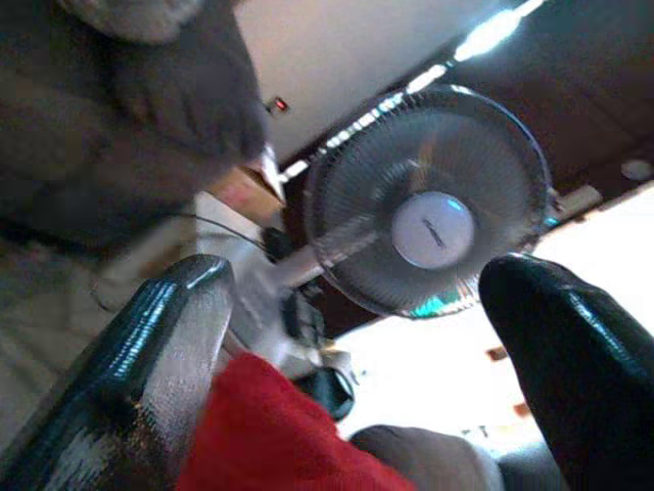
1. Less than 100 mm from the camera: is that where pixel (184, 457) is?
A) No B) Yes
B
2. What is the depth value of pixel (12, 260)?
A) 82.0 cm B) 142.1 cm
A
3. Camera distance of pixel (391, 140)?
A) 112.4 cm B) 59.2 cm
B
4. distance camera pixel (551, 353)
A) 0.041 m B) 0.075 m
B
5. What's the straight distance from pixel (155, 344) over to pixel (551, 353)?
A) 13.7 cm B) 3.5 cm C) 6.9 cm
C
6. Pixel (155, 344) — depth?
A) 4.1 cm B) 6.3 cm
B
